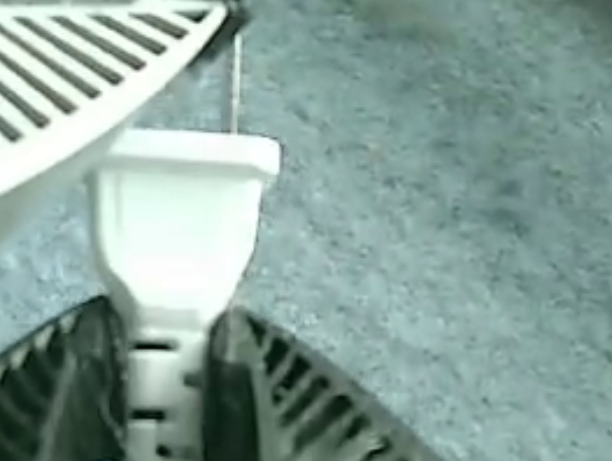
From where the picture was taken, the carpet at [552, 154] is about 34.3 cm away.
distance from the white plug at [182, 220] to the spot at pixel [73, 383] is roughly 2.3 cm
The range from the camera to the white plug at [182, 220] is 12.0 cm.
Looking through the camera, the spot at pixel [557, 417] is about 28.1 cm away.
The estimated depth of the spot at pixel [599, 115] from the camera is 36.2 cm.
